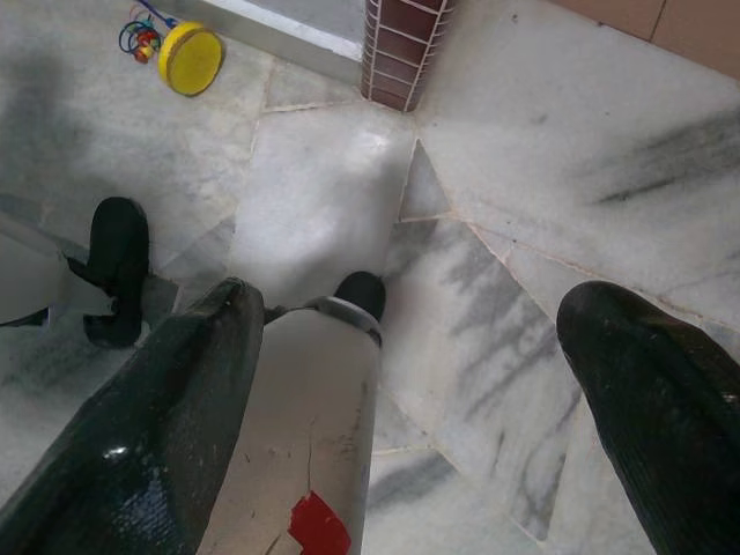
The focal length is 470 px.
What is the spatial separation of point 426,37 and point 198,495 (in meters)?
0.411

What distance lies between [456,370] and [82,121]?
0.591 meters

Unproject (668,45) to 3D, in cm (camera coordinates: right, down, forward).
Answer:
(39.4, -29.9, 61.4)

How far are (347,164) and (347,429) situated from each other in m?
0.519

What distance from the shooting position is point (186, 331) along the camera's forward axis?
2.84 inches

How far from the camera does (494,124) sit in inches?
24.53

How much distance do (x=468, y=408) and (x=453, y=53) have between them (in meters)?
0.474

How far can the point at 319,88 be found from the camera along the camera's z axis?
619 millimetres

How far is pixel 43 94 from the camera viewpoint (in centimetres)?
60.7

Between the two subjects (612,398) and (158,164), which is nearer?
(612,398)

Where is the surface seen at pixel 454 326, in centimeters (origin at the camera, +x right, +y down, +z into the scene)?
(11.6, 7.2, 63.6)

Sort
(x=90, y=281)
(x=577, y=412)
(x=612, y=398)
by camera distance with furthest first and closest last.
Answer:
1. (x=577, y=412)
2. (x=90, y=281)
3. (x=612, y=398)

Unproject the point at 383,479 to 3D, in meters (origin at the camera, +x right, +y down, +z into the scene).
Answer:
(0.020, 0.283, 0.646)

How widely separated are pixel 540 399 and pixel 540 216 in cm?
24.8

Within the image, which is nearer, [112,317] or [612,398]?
[612,398]

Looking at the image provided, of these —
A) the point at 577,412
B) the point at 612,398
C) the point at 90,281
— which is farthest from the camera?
the point at 577,412

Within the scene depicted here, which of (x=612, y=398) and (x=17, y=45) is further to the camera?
(x=17, y=45)

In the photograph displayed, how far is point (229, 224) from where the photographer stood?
24.60 inches

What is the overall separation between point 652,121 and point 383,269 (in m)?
0.410

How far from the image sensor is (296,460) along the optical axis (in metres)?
0.123

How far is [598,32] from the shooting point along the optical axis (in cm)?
61.3

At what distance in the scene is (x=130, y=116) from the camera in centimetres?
61.3

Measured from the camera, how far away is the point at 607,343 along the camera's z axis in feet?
0.272
